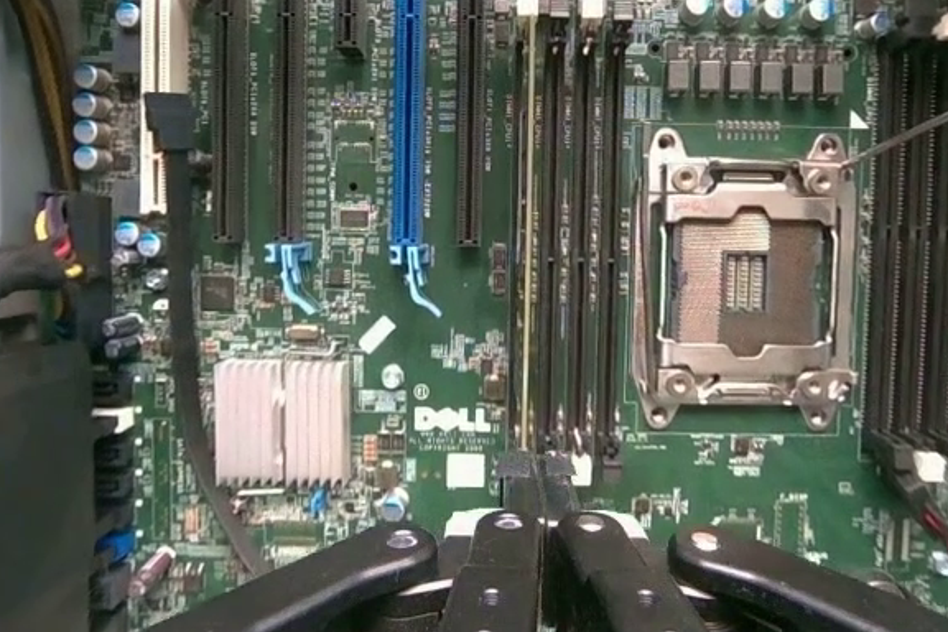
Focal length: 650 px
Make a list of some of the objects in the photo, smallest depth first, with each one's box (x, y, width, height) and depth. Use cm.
1. cylindrical capacitor: [72, 92, 42, 28], 21.6 cm
2. cylindrical capacitor: [72, 64, 42, 28], 21.6 cm
3. cylindrical capacitor: [72, 145, 42, 28], 21.6 cm
4. cylindrical capacitor: [72, 118, 40, 30], 21.7 cm
5. cylindrical capacitor: [100, 313, 45, 26], 22.2 cm
6. silver CPU socket: [630, 128, 226, 303], 22.4 cm
7. cylindrical capacitor: [128, 545, 48, 54], 22.5 cm

